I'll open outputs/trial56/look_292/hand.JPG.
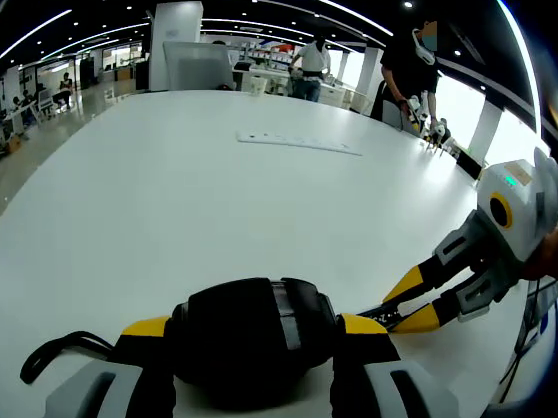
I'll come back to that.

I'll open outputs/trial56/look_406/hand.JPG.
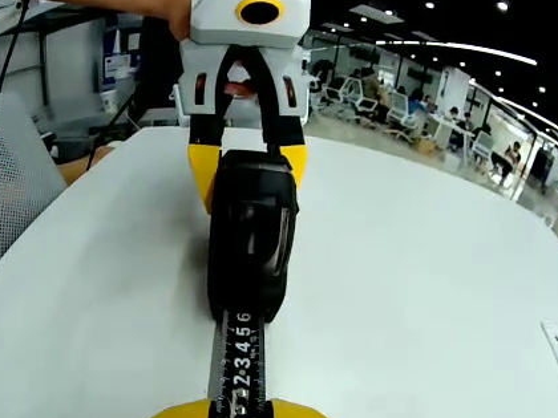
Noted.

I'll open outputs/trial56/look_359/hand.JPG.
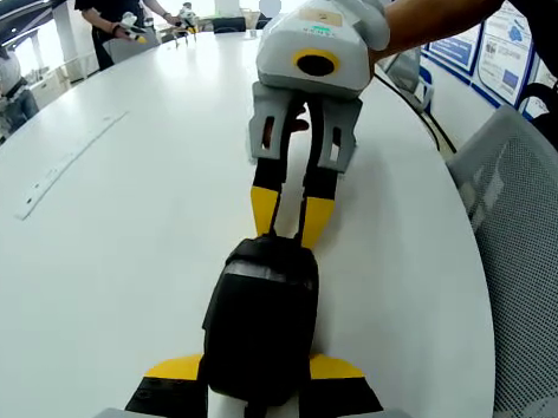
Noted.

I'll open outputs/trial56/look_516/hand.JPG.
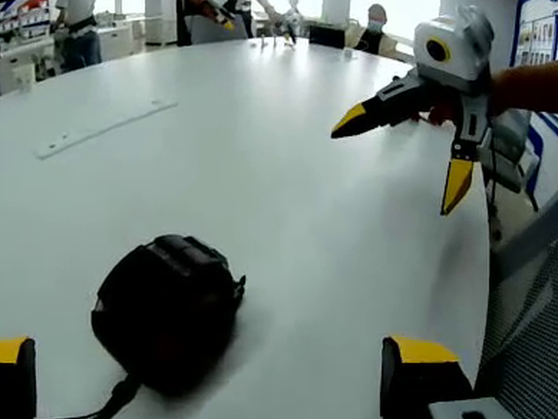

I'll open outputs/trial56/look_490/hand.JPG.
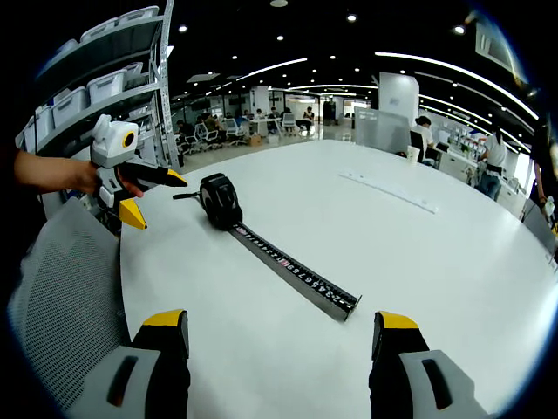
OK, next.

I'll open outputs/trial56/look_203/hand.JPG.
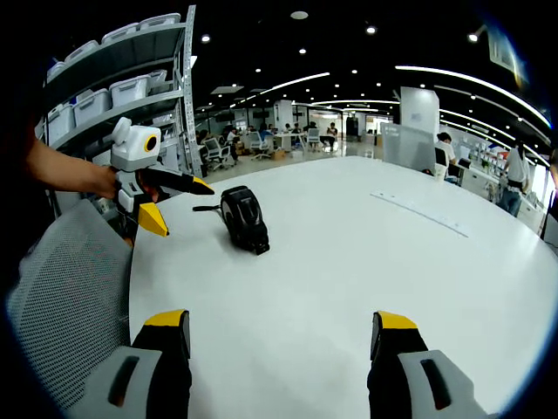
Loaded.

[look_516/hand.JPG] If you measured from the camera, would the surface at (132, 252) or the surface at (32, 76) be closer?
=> surface at (132, 252)
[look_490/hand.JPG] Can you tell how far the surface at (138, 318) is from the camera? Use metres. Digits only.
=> 0.153
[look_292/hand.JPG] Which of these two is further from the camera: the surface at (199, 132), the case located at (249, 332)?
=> surface at (199, 132)
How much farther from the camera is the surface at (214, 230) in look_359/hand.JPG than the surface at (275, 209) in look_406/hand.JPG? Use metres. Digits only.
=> 0.081
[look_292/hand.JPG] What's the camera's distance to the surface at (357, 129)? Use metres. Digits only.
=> 0.736
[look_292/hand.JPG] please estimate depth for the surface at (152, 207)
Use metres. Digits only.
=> 0.219
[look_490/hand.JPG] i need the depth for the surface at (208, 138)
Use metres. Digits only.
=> 4.465
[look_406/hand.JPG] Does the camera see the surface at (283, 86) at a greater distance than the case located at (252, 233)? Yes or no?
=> Yes.
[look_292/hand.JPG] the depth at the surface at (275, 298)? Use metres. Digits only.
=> 0.076
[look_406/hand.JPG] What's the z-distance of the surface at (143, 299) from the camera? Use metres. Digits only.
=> 0.159
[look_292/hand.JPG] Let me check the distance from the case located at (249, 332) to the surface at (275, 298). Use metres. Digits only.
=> 0.017
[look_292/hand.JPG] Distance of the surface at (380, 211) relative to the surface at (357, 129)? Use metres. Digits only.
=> 0.539
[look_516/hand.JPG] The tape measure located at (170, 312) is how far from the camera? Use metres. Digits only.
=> 0.129
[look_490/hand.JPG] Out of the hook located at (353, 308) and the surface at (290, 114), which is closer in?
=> hook located at (353, 308)
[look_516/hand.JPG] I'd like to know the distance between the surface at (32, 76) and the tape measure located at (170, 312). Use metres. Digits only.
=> 0.917
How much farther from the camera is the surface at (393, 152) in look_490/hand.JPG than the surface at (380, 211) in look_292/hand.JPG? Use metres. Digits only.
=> 0.728
